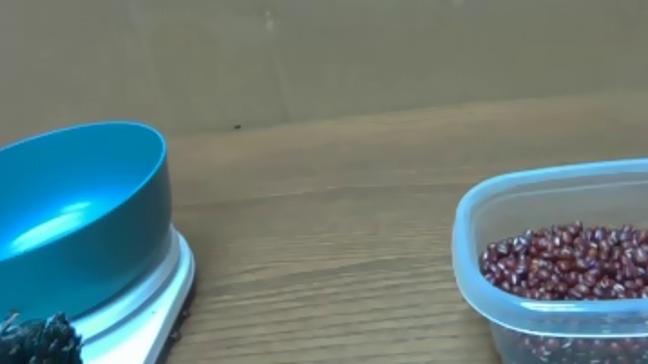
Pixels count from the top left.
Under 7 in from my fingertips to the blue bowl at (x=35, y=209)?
no
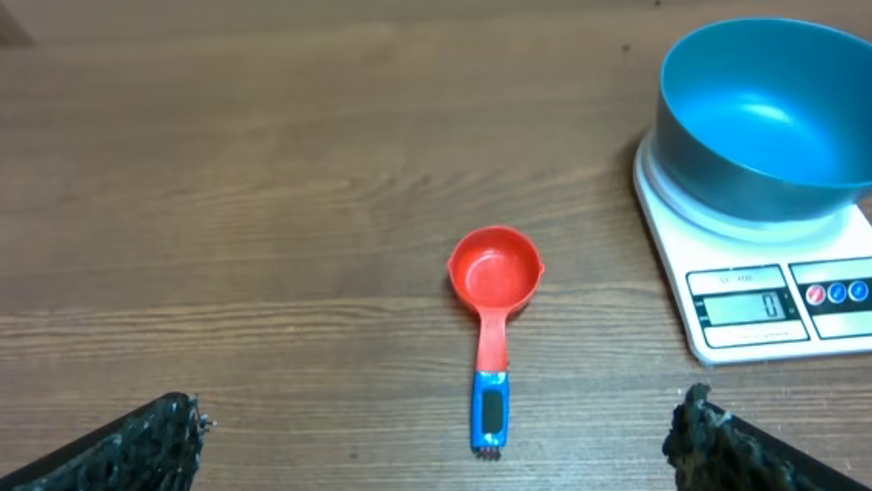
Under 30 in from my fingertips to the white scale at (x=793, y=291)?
yes
